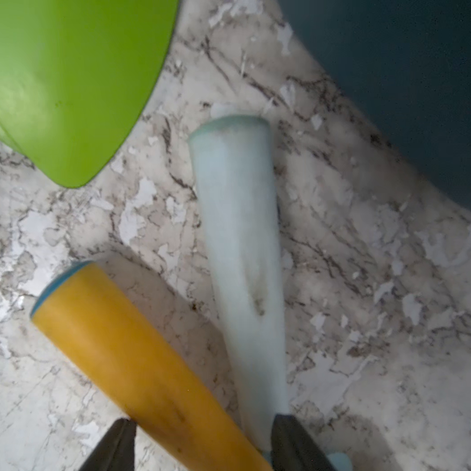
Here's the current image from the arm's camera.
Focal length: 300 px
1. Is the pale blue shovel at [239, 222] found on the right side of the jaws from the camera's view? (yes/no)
yes
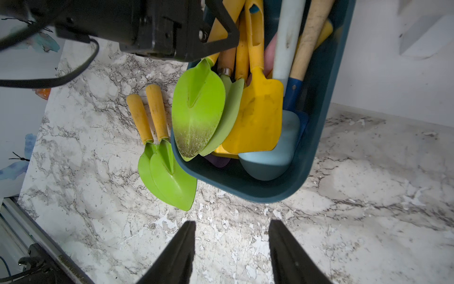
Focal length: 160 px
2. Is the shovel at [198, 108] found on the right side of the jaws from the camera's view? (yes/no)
no
